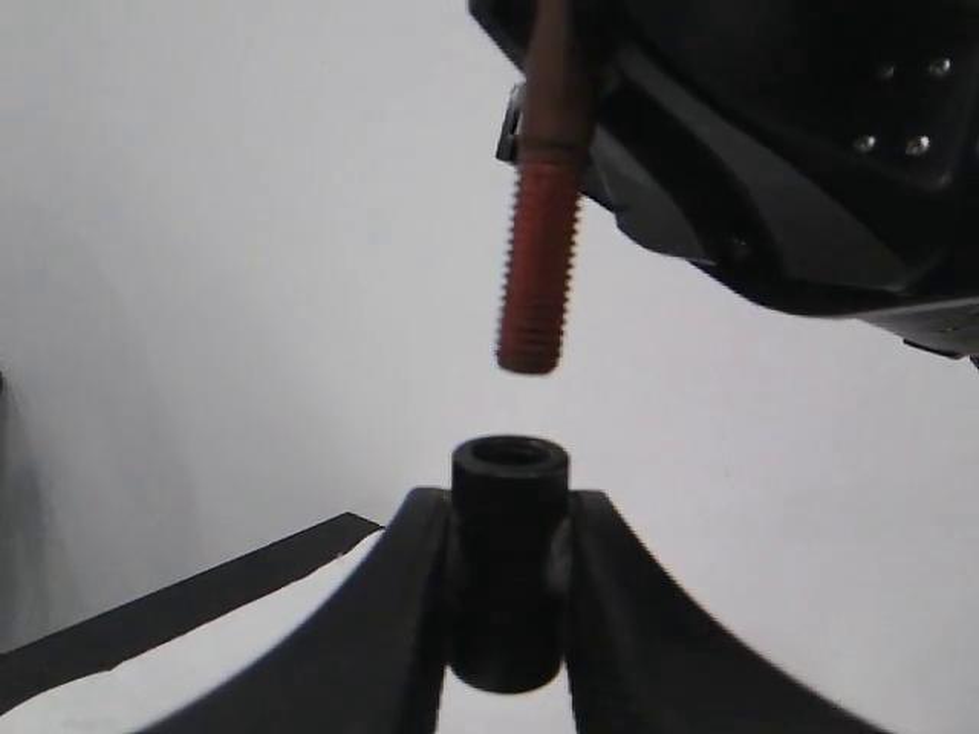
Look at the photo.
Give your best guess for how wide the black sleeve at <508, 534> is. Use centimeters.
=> 1.3 cm wide.
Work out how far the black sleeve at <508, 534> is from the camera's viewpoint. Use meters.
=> The depth is 0.101 m.
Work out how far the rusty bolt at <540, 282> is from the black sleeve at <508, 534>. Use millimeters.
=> Straight line: 38 mm.
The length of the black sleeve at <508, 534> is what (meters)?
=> Around 0.035 m, longest side.
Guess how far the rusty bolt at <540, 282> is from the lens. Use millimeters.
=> Somewhere near 81 mm.
